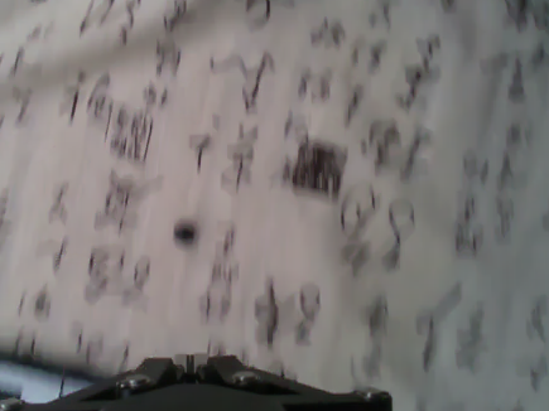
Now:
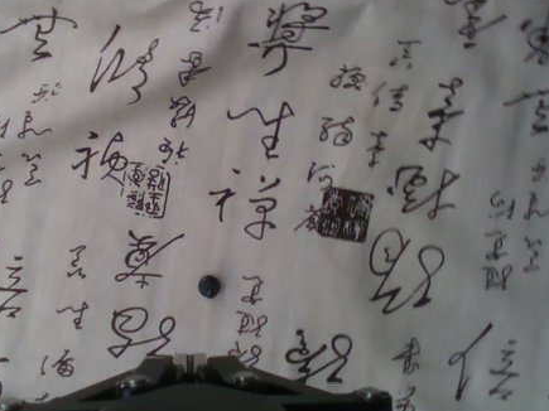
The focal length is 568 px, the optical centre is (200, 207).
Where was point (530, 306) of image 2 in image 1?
[499, 268]
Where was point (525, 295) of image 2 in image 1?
[495, 257]
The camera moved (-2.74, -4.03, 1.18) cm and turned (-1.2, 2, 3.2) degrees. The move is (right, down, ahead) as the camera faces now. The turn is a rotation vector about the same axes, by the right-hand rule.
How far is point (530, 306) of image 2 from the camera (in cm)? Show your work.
In image 1: (499, 268)
Lens distortion: small
Without the rotation = (499, 268) rotated by (1.2, -2, -3.2) degrees = (476, 239)
Parallax in y = 239 - 306 = -67 px
Pixels from centre = 239 - 207 = 32 px
Depth = (focal length * move down - pixels from centre * move ahead) / parallax = (568 * (-4.03) - 32 * 1.18) / (-67) = (-2289.04 - 37.76) / (-67) = -2326.8 / (-67) = 34.7 cm
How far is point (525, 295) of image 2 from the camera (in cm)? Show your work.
In image 1: (495, 257)
Lens distortion: small
Without the rotation = (495, 257) rotated by (1.2, -2, -3.2) degrees = (472, 229)
Parallax in y = 229 - 295 = -66 px
Pixels from centre = 229 - 207 = 22 px
Depth = (focal length * move down - pixels from centre * move ahead) / parallax = (568 * (-4.03) - 22 * 1.18) / (-66) = (-2289.04 - 25.96) / (-66) = -2315 / (-66) = 35.1 cm
